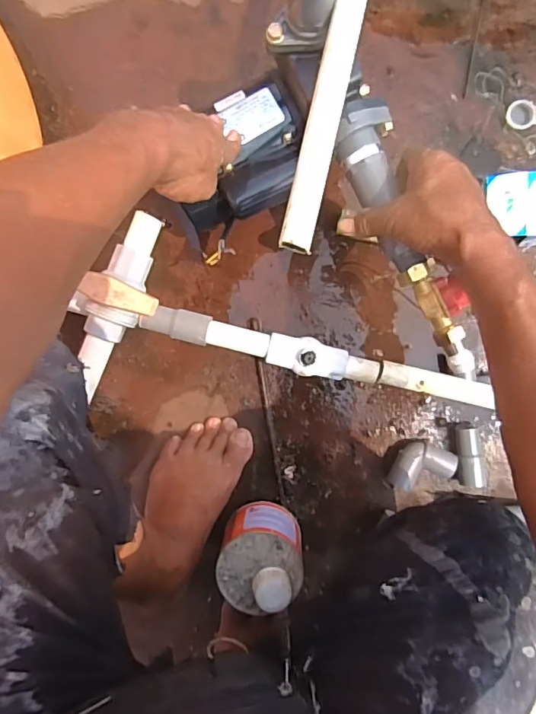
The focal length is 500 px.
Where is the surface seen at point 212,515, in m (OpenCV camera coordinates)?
(-0.070, 0.198, 0.622)

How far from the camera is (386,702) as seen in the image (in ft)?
1.211

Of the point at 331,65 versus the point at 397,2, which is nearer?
the point at 331,65

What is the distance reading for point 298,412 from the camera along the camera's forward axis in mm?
651

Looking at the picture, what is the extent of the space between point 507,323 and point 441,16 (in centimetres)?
50.6

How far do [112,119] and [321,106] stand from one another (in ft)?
0.580

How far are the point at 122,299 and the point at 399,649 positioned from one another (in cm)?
35.7

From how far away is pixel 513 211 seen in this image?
60.1 centimetres

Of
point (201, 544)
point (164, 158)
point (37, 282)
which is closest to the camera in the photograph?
point (37, 282)

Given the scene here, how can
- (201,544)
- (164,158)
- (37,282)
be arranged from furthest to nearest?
(201,544) > (164,158) > (37,282)

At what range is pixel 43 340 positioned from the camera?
24.4 centimetres

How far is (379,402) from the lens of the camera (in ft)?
2.124

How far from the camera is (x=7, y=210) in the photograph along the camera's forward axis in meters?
0.217

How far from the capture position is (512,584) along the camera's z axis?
1.272ft

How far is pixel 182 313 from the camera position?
1.780 ft

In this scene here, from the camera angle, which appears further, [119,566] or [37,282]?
[119,566]

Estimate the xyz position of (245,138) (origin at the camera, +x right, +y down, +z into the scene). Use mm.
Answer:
(-24, -231, 527)

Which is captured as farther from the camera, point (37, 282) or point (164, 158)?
point (164, 158)

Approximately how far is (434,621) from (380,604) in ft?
0.138

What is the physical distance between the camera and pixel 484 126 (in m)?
0.642

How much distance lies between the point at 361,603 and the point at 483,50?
0.673m

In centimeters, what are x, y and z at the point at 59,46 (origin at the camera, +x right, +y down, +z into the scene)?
(-27.6, -41.1, 66.0)

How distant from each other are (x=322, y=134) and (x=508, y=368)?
9.47 inches
